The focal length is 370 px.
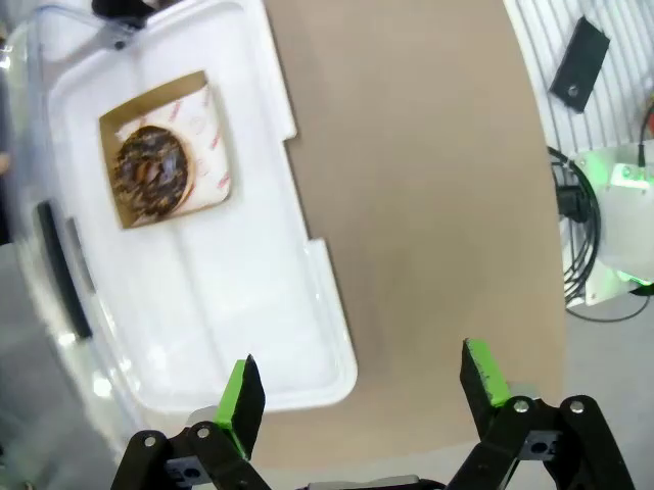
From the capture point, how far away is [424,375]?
39.4cm

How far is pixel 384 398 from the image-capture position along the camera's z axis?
407 millimetres

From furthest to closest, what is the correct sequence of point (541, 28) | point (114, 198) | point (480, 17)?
point (541, 28)
point (114, 198)
point (480, 17)

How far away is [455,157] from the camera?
0.336m

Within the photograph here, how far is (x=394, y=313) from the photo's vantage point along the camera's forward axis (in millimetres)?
380

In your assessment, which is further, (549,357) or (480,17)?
(549,357)

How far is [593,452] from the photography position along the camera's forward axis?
0.064m

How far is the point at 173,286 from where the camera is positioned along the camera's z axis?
15.62 inches

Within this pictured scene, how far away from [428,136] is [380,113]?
0.051 meters

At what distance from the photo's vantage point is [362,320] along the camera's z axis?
38.6 centimetres

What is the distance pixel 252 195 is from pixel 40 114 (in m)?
0.333

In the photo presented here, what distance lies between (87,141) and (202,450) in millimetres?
428

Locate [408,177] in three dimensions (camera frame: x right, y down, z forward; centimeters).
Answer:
(7.9, -7.0, 34.7)

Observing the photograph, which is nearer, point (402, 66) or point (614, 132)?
point (402, 66)

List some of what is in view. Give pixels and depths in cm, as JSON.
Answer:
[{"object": "chocolate donut", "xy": [154, 174], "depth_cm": 34.4}]

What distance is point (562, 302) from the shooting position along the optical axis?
35.5 cm

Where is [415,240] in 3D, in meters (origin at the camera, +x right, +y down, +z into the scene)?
(0.089, -0.009, 0.360)

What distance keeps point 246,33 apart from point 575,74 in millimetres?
445
